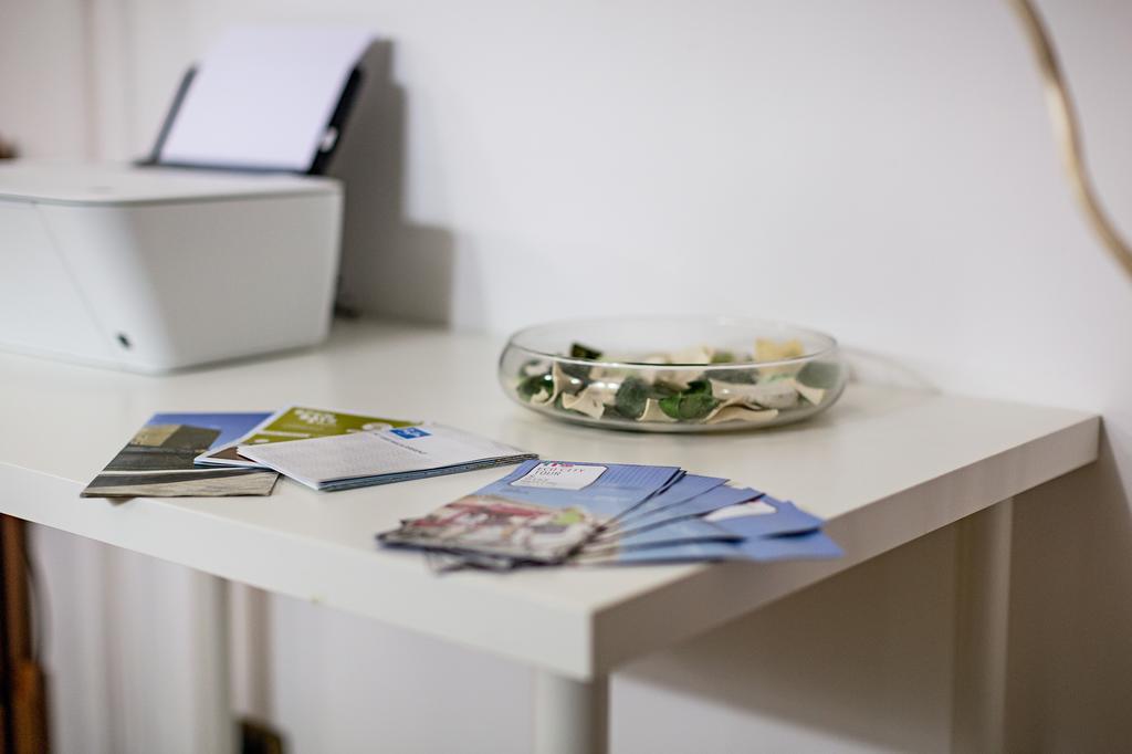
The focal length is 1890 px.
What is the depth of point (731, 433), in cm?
151.6
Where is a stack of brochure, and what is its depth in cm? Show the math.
Position in the image: (611, 519)
Edges: (384, 532), (818, 519)
Apparent size = √((818 − 384)² + (532 − 519)²) = 434 px
Real size ≈ 28.8 cm
Distance = focal length × real size ÷ apparent size = 1890 × 28.8 ÷ 434 = 125.4 cm
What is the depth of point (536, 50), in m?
1.880
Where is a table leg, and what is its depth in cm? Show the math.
Position in the image: (981, 628)
Edges: (976, 751), (987, 509)
Apparent size = √((987 − 976)² + (751 − 509)²) = 242 px
Real size ≈ 20.5 cm
Distance = focal length × real size ÷ apparent size = 1890 × 20.5 ÷ 242 = 160.1 cm
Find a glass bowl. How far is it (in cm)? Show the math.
Position in the image: (672, 374)
Edges: (500, 370), (842, 374)
Apparent size = √((842 − 500)² + (374 − 370)²) = 342 px
Real size ≈ 27.5 cm
Distance = focal length × real size ÷ apparent size = 1890 × 27.5 ÷ 342 = 152.0 cm
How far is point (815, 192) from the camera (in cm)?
167.8
